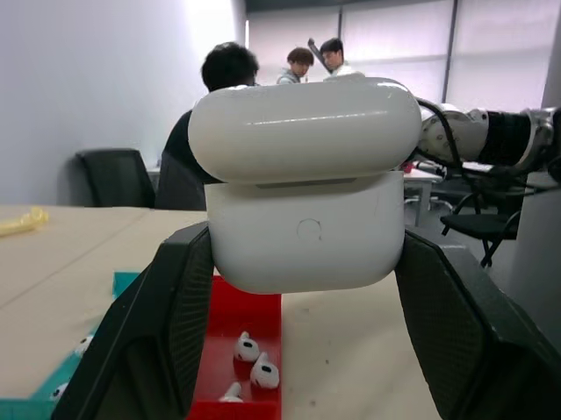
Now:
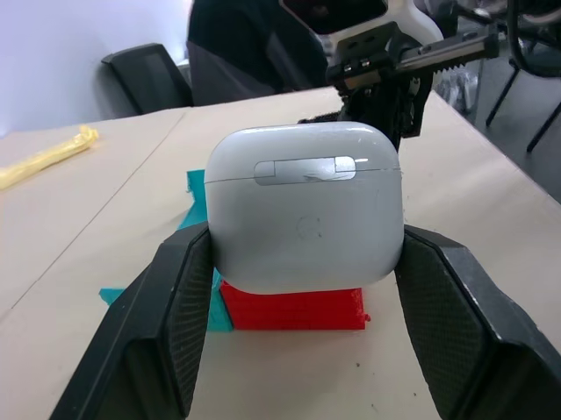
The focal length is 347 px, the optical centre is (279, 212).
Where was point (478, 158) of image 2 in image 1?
hidden
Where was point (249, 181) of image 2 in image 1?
moved
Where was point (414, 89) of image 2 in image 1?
moved
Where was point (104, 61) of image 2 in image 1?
[77, 154]
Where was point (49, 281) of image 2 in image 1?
out of view
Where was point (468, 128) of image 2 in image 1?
hidden
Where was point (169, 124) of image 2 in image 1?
[123, 221]
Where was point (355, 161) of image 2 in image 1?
moved
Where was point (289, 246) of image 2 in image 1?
moved
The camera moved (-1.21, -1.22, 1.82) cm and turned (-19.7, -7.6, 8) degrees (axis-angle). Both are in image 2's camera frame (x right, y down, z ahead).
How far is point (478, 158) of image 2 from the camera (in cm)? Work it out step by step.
Same point in image 1: hidden, so can't triangulate
Depth by eye: about 36.5 cm
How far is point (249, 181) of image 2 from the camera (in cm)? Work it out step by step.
Same point in image 1: it moved, so can't triangulate
Depth by eye: about 8.6 cm
